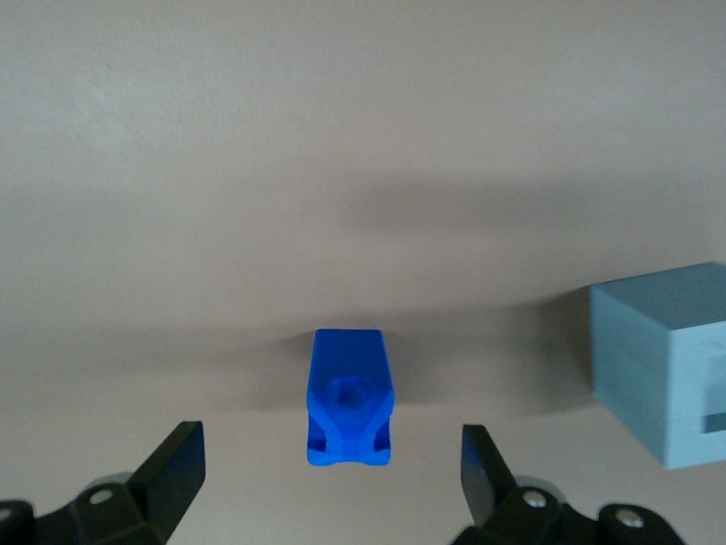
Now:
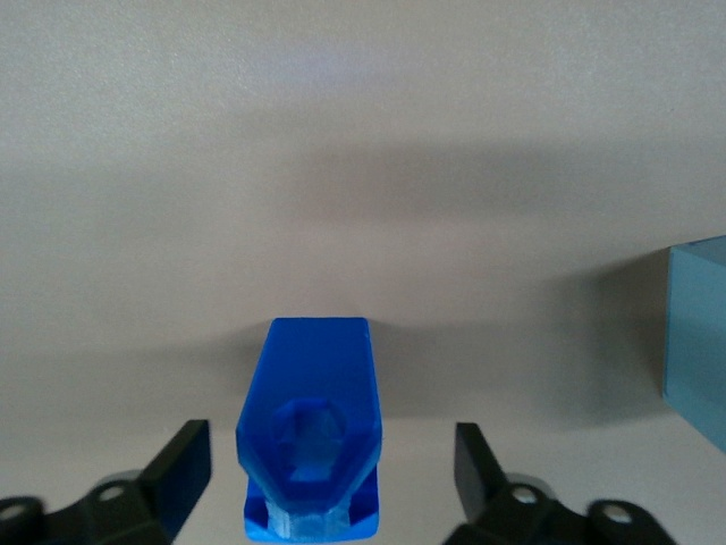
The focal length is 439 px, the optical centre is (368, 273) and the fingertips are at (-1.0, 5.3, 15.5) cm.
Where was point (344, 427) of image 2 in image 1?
[371, 394]
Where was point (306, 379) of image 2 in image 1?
[346, 367]
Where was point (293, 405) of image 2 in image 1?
[339, 381]
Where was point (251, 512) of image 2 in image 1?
[313, 445]
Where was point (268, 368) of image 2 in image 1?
[321, 360]
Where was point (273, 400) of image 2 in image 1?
[328, 377]
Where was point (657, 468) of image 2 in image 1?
[591, 448]
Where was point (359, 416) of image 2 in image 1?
[380, 387]
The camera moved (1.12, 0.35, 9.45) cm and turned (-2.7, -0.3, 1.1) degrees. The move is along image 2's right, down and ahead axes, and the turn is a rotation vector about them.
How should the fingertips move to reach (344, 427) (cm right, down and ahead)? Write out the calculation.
Match in image 1: (371, 394)
Lens distortion: small
Corrected for the turn = (371, 394) rotated by (2.7, 0.3, -1.1) degrees = (375, 372)
Shift in y = 372 - 427 = -55 px
Pixels from centre = 372 - 273 = 99 px
Depth = (focal length · move down - pixels from centre · move ahead) / shift = (439 · 0.35 - 99 · 9.45) / (-55) = (153.65 - 935.55) / (-55) = -781.9 / (-55) = 14.2 cm
Right of the camera = (x - centre x) · depth / focal length = (344 - 368) · 14.2 / 439 = -0.8 cm
Down from the camera = (y - centre y) · depth / focal length = (427 - 273) · 14.2 / 439 = 5.0 cm
Offset = (right, down, depth) - fingertips = (-0.8, 5.0, 14.2) - (-1.0, 5.3, 15.5) = (0.2, -0.3, -1.3) cm
Between the fingers? yes
